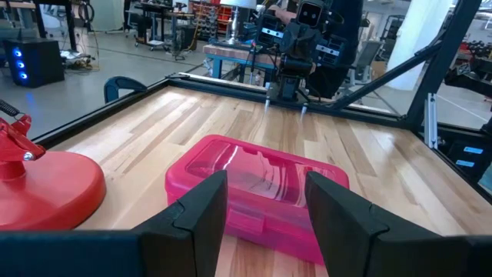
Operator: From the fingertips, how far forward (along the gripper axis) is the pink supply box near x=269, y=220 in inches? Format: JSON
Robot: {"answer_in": 4.5}
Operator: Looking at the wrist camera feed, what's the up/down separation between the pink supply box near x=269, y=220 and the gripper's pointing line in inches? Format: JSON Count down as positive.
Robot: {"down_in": 4.2}
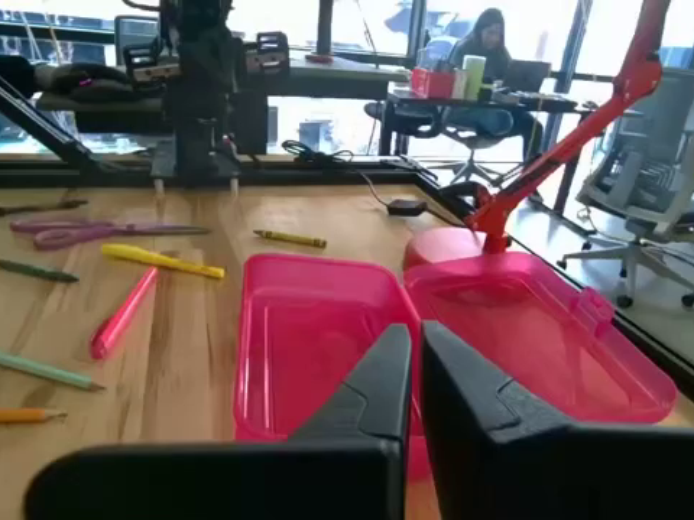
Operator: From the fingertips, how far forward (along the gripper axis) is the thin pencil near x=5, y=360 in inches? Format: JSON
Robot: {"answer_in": 7.4}
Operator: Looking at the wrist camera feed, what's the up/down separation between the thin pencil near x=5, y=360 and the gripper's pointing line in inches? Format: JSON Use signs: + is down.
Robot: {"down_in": 4.9}
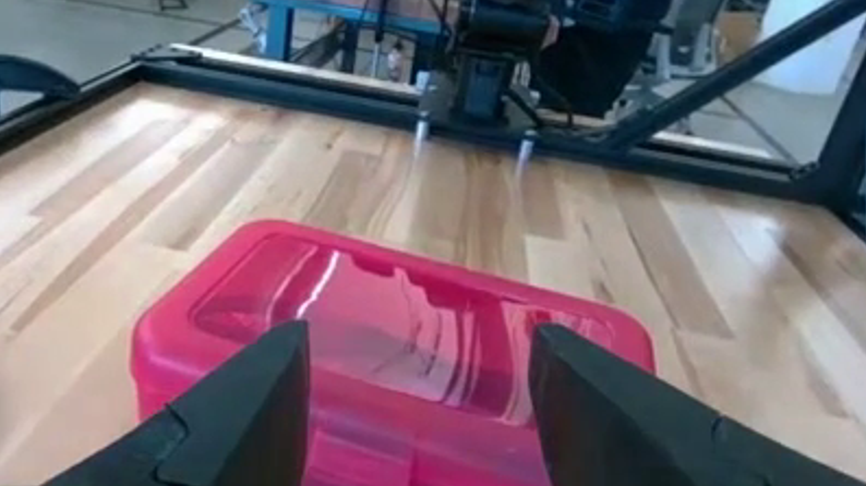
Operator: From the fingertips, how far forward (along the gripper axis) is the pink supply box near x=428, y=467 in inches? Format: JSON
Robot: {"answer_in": 4.4}
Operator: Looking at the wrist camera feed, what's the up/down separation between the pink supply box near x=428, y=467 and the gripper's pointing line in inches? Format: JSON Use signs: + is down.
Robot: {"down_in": 4.3}
